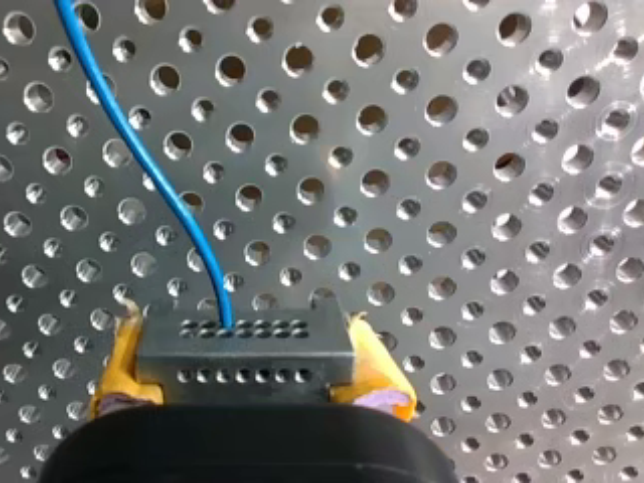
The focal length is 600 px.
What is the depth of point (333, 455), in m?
0.084
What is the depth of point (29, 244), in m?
0.211
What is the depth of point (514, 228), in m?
0.198
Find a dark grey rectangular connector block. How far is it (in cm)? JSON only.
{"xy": [270, 361], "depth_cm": 12.2}
